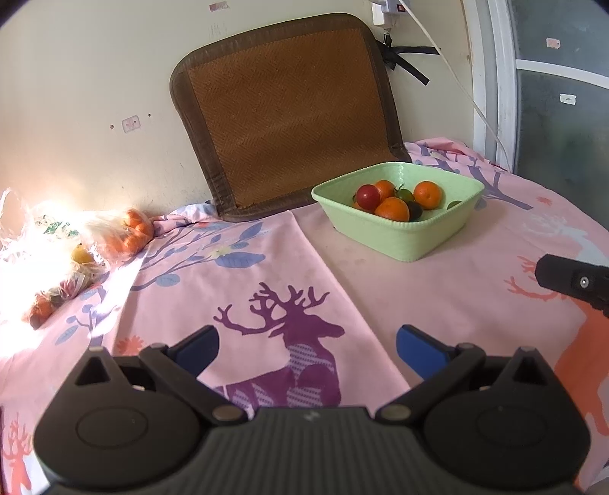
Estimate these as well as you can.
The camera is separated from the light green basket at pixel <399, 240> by 255mm.
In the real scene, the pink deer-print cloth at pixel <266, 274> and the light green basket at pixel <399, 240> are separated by 141mm, point to point.
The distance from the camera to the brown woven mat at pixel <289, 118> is 451mm.
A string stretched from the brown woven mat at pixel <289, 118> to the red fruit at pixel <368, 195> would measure 248mm.
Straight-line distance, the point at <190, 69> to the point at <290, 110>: 191mm.
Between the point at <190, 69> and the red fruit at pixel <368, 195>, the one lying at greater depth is the point at <190, 69>.
